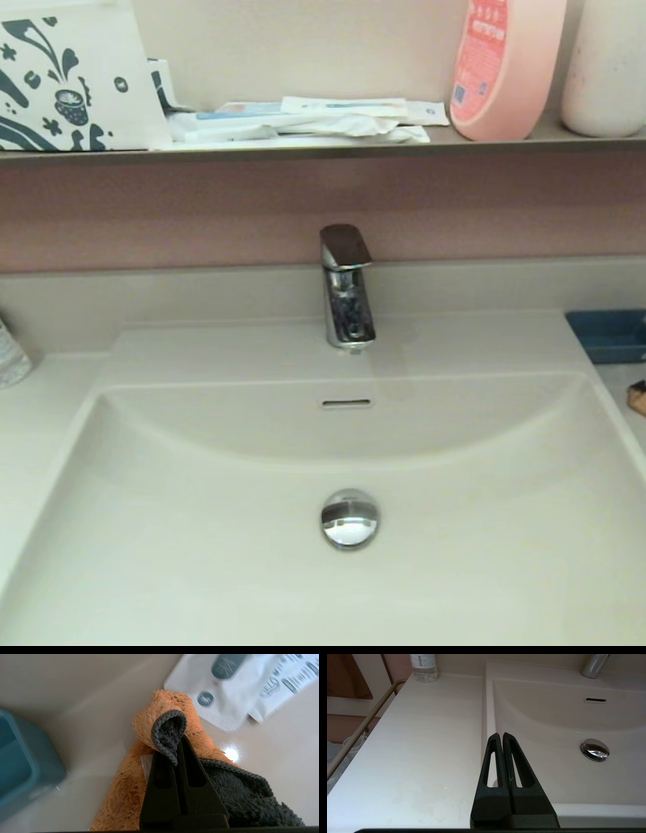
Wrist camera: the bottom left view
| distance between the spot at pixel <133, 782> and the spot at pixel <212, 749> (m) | 0.073 |
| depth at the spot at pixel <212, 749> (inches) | 5.4 |
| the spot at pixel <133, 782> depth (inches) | 5.2 |
